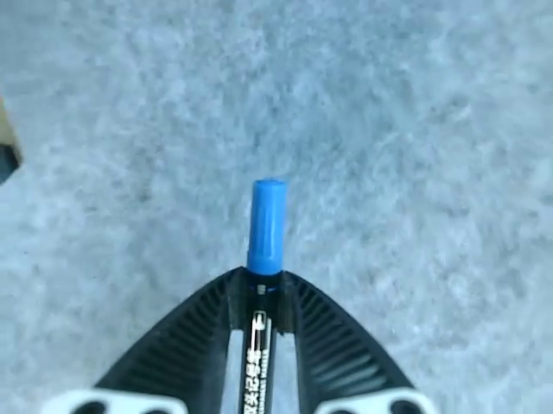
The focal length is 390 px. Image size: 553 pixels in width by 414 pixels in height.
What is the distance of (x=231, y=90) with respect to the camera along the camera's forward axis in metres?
0.134

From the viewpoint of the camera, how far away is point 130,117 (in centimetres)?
13.3

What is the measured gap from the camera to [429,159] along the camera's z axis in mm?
147

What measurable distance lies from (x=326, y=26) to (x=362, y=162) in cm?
4.9

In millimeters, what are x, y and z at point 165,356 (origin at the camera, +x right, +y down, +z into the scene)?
(-27, 33, 87)

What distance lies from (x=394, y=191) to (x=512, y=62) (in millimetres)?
62

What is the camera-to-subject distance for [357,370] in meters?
0.085

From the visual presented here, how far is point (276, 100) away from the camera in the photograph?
0.137 meters

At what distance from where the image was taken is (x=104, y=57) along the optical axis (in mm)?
128

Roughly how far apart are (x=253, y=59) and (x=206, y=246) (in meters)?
0.069

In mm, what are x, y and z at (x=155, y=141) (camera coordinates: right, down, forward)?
(-46, -23, 136)

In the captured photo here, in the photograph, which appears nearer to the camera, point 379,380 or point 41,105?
point 379,380

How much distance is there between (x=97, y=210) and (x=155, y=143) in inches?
1.26

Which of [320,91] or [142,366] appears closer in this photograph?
[142,366]

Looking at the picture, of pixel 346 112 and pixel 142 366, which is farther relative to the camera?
pixel 346 112

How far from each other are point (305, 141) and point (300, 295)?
57 millimetres

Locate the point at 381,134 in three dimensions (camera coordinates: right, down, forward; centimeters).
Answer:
(3.5, -2.7, 14.3)

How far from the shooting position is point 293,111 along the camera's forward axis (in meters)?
0.138

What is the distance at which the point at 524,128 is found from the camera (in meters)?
0.148

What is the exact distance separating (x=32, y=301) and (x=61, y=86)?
0.079 metres

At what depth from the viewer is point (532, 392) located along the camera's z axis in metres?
0.174
